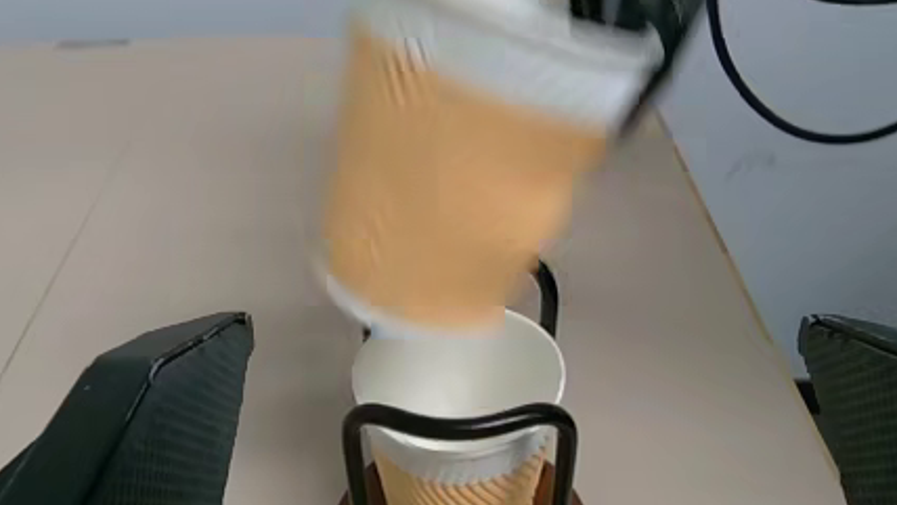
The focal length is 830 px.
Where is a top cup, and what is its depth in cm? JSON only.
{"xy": [487, 95], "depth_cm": 18.5}
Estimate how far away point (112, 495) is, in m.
0.065
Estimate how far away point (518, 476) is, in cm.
27.5
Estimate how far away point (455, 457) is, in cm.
25.3
